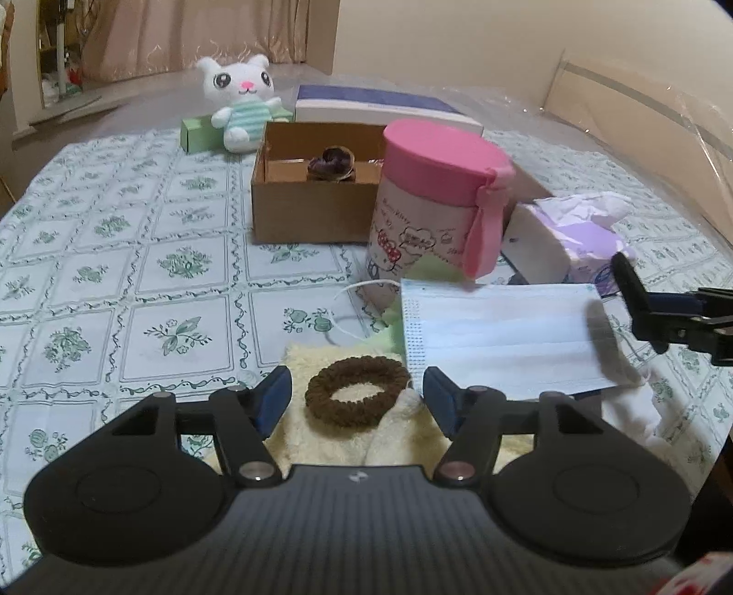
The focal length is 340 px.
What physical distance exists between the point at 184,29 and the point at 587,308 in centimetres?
217.9

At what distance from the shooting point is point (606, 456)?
0.170 feet

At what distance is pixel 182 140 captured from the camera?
1.587 feet

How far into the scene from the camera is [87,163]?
0.422 meters

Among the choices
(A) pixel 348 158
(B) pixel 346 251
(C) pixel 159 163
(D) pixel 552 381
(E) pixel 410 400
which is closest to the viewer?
(E) pixel 410 400

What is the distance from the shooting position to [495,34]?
1202 millimetres

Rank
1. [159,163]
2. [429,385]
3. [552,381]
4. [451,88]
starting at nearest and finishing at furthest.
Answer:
[429,385] < [552,381] < [159,163] < [451,88]

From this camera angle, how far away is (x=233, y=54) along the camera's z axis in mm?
1548

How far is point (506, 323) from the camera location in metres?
0.214

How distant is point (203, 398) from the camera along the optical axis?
19.0cm

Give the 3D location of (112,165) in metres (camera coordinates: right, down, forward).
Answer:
(-0.399, -0.202, 0.420)

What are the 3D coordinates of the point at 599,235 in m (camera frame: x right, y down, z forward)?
(0.249, -0.057, 0.285)

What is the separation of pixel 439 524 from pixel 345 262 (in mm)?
275

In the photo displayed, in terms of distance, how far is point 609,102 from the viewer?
1.146 m

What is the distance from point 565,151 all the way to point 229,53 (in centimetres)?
182.3

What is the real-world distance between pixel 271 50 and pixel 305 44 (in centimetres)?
20.5

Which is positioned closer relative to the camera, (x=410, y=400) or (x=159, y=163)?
(x=410, y=400)

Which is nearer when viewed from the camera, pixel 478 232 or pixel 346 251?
pixel 478 232

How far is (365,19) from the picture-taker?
1.061 meters

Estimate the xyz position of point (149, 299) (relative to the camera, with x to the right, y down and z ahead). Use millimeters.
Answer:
(-170, 8, 241)

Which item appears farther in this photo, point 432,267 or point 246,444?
point 432,267

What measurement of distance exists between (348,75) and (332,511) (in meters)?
1.467

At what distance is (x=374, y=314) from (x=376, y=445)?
0.133 metres
